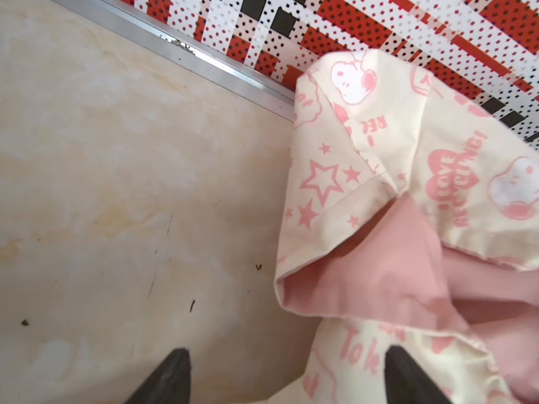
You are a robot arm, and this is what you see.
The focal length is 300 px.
Seen from the hand camera, aiming at the aluminium rail near 223,65 calls for a shift up.
In this image, the aluminium rail near 223,65 sits on the gripper's left.
